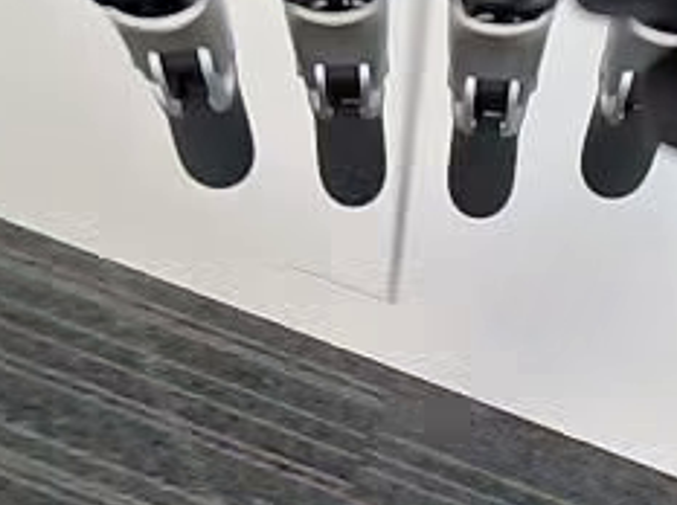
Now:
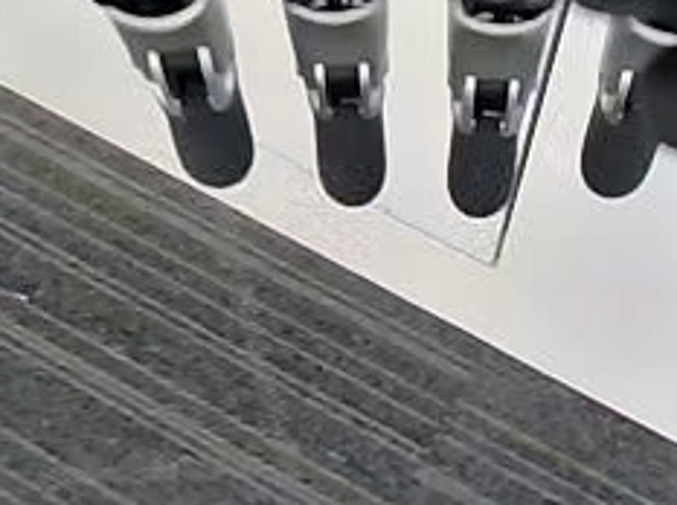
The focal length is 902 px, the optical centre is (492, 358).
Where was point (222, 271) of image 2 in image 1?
[121, 331]
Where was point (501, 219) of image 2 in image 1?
[394, 255]
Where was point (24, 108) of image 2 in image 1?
out of view
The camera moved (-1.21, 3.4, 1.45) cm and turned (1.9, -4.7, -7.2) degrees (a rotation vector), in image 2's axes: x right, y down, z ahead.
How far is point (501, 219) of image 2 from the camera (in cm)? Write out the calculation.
In image 1: (394, 255)
Lens distortion: small
Without the rotation = (394, 255) rotated by (-1.9, 4.7, 7.2) degrees = (480, 279)
Shift in y = 279 - 219 = 60 px
Pixels from centre = 279 - 358 = -79 px
Depth = (focal length * move down - pixels from centre * move ahead) / shift = (902 * 3.4 - (-79) * 1.45) / 60 = (3066.8 - (-114.55)) / 60 = 3181.35 / 60 = 53.0 cm
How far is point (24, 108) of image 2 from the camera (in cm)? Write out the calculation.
In image 1: out of view, so can't triangulate
Estimated depth ~ 64.2 cm
